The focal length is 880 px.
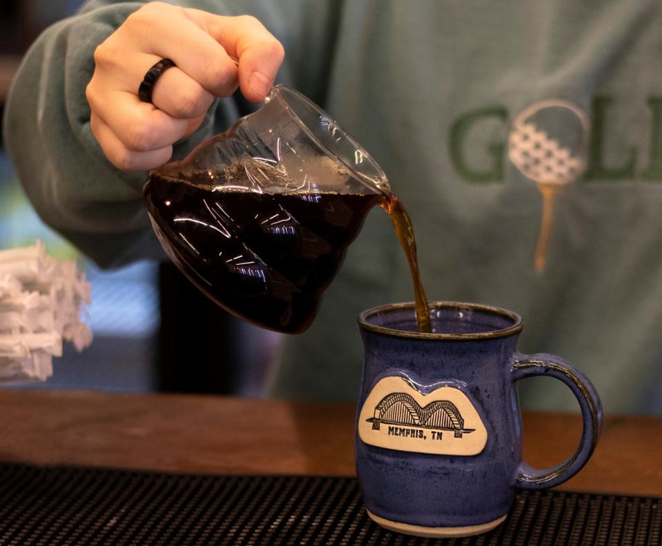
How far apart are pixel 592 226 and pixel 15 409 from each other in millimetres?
697

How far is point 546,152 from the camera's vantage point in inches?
42.0

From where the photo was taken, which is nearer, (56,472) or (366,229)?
(56,472)

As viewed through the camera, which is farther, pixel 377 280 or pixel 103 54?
pixel 377 280

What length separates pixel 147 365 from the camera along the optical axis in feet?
7.35

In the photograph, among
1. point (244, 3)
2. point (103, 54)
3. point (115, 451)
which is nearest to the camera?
point (103, 54)

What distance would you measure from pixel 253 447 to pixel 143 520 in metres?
0.17

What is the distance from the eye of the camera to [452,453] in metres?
0.58

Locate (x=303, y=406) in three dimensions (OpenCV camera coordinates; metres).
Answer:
(-0.03, 0.14, 0.92)

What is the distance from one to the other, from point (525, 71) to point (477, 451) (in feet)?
2.05

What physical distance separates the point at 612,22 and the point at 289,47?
1.28 feet

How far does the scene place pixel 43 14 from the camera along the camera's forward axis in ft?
5.73

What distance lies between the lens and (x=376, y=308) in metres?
0.66

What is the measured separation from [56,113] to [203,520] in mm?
433

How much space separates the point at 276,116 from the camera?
620 millimetres

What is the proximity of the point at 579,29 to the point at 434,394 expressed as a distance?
0.65m

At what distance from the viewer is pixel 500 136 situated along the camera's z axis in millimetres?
1078

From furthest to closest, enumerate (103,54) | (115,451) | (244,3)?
1. (244,3)
2. (115,451)
3. (103,54)

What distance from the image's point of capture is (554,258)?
109 centimetres

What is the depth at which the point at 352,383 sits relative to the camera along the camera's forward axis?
46.0 inches

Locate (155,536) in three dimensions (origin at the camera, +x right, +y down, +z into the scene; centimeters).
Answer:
(-12, 19, 62)

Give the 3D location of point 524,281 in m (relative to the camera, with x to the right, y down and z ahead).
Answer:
(0.24, 0.01, 1.10)

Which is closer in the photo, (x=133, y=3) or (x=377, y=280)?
(x=133, y=3)
